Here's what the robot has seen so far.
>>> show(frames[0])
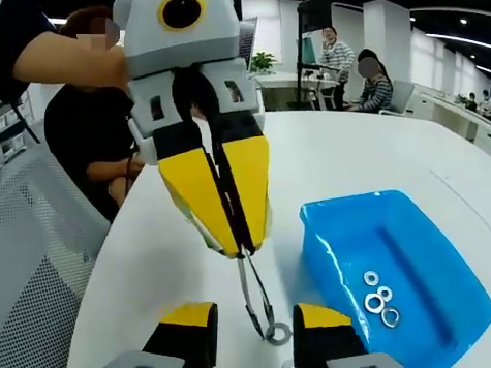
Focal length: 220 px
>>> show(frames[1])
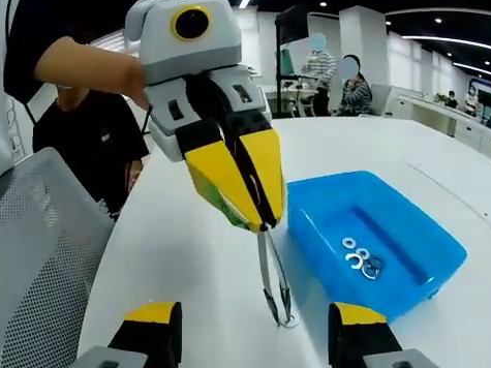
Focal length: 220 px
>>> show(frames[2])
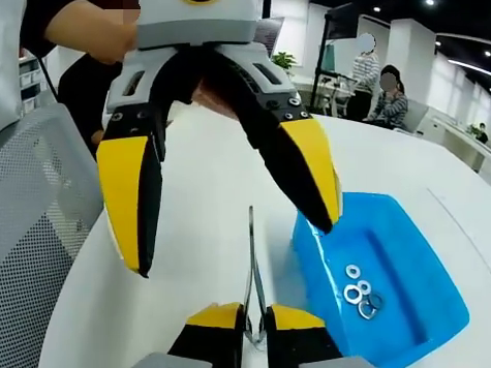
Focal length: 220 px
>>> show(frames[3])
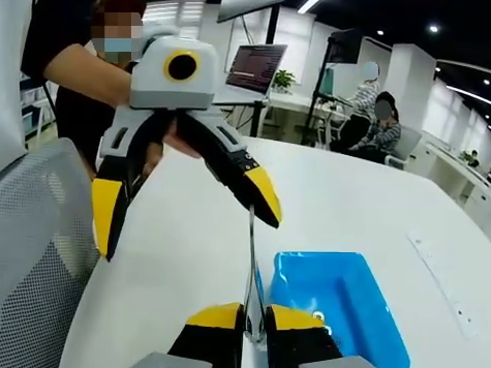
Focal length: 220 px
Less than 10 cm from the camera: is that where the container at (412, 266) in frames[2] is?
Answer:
No
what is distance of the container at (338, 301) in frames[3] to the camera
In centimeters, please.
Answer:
About 23.3 cm
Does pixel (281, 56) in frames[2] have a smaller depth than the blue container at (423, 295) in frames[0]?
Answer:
No
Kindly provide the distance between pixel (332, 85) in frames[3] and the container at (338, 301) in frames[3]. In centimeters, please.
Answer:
About 183.2 cm
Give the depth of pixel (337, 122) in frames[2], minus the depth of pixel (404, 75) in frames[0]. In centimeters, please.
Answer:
-232.4 cm
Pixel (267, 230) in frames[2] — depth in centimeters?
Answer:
About 22.8 cm
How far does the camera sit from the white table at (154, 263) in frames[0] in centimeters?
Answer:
About 19.7 cm
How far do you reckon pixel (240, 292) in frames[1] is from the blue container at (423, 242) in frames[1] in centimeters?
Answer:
About 18.5 cm
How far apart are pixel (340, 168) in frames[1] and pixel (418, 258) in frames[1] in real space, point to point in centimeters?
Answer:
About 24.1 cm
